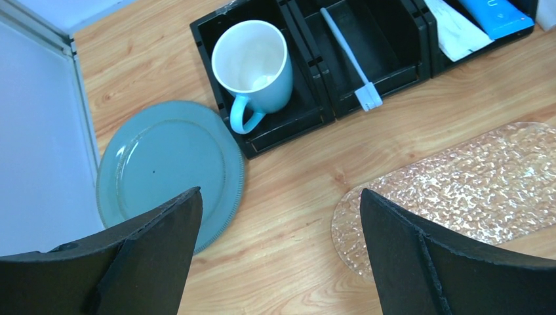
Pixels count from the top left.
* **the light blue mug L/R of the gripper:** left
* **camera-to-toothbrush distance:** 31.4 cm
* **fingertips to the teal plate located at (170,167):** 29.6 cm
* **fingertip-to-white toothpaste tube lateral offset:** right by 19.9 cm
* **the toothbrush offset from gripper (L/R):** right by 9.6 cm
